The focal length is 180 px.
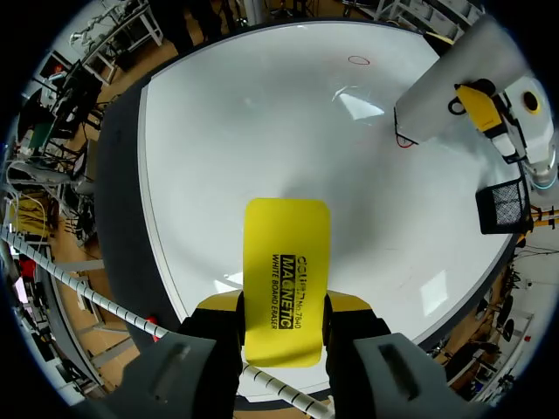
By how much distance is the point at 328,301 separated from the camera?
86 millimetres

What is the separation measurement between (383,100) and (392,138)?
6.2 centimetres

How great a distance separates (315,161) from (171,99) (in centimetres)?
24.3

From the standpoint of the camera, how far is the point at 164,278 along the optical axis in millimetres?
181

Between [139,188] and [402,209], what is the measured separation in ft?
1.09

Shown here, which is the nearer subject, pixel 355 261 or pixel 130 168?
pixel 355 261

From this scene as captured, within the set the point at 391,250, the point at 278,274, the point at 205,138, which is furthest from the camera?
the point at 205,138

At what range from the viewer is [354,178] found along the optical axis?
18.3 cm

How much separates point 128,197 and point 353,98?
33.7cm

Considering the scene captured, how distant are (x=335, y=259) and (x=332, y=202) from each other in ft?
0.19

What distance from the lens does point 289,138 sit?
189 mm

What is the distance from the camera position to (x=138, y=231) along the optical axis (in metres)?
0.19

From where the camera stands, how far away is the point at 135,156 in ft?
0.65

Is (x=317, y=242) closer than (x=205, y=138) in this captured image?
Yes

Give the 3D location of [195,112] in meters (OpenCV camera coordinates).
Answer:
(-0.120, -0.137, 0.199)

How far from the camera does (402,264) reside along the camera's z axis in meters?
0.17

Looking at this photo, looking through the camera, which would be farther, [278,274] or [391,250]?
[391,250]

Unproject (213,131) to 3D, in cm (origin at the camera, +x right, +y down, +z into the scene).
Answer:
(-8.5, -9.9, 19.4)

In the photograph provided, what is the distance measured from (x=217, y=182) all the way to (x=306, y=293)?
0.491ft

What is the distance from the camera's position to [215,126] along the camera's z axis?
19.5 cm

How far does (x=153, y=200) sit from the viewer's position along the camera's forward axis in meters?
0.19

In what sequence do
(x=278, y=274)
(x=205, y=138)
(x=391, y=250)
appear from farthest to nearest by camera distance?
(x=205, y=138), (x=391, y=250), (x=278, y=274)

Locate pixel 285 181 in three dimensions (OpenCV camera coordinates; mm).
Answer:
(1, -33, 185)
